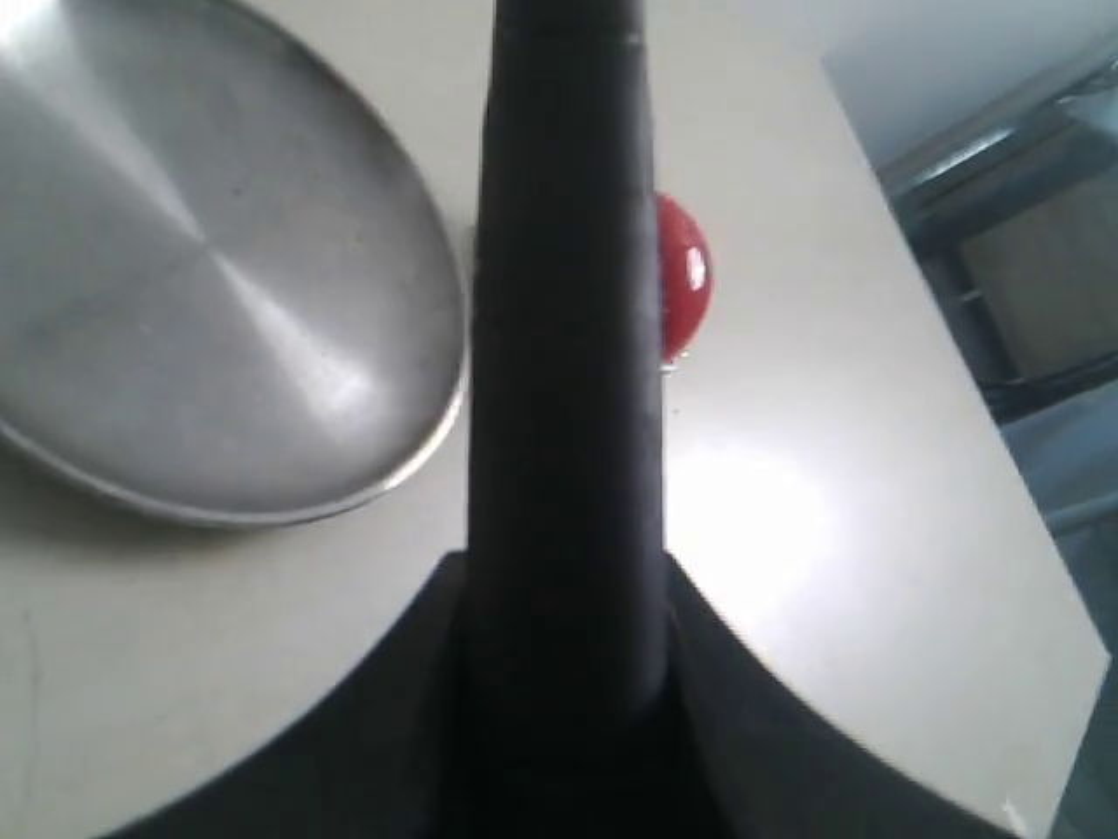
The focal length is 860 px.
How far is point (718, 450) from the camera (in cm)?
48.2
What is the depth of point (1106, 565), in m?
2.20
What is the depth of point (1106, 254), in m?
3.66
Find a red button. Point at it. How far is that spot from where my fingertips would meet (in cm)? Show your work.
Where the fingertips would meet: pixel (567, 609), depth ≈ 12.0 cm
Red button: pixel (685, 252), depth ≈ 38.1 cm
Forward = object depth − fingertip depth = 38.1 − 12.0 = 26.1 cm
Right of the fingertips ≈ 5.6 cm
Down from the fingertips ≈ -8.9 cm
Straight-line distance = √(forward² + right² + down²) = √(26.1² + 5.6² + (-8.9)²) = 28.1 cm
